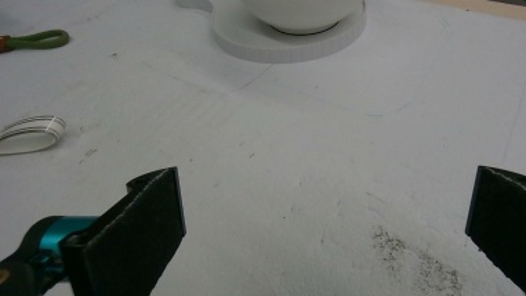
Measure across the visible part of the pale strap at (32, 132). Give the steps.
Actual size ≈ 2.7 cm
Edge pixels: (31, 116), (34, 151)
Size in the image = √((34 − 31)² + (151 − 116)²) = 35 px
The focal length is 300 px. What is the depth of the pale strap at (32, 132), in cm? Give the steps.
Depth = focal length × actual size / size in the image = 300 × 2.7 / 35 = 23.1 cm
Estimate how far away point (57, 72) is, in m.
0.310
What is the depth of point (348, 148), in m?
0.209
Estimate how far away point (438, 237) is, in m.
0.163
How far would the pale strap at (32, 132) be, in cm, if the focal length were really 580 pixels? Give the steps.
Depth = focal length × actual size / size in the image = 580 × 2.7 / 35 = 44.7 cm
